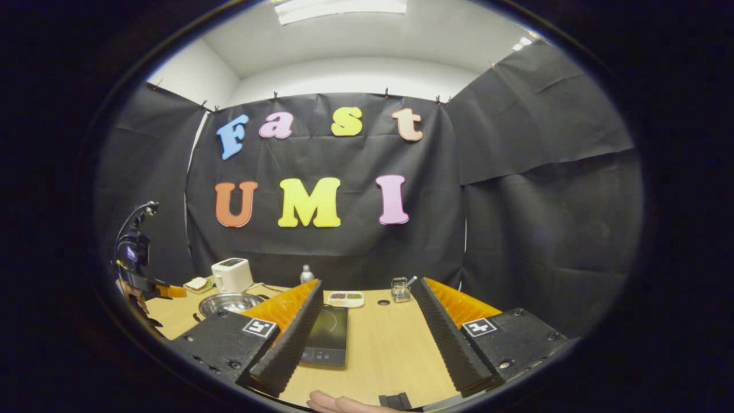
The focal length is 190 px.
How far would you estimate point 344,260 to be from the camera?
3.172ft

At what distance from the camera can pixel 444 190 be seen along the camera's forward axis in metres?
1.003

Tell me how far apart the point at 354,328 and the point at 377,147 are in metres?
1.049

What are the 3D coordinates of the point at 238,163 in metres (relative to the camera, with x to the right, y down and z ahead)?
(-0.844, -0.345, 0.921)

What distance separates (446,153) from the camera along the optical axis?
1.039m

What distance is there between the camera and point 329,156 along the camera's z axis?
104.3 centimetres

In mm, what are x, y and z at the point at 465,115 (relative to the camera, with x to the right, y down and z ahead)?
(624, -710, 921)

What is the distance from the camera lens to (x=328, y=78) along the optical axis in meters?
1.244

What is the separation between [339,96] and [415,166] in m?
0.852

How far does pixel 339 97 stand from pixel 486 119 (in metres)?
1.026

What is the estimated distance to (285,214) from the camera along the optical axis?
0.960 m

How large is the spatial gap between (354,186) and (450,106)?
39.96 inches

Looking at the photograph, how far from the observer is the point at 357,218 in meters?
0.998

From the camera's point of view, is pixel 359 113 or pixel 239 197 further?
pixel 359 113

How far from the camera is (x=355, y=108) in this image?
1.111 metres

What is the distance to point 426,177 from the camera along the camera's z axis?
1.034 m

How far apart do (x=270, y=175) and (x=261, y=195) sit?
14.7cm

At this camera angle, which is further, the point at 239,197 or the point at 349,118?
the point at 349,118

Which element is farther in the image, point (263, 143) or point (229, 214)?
point (263, 143)

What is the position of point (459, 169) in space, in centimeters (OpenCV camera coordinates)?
(54.9, -29.0, 100.7)

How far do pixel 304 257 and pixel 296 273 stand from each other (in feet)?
0.419
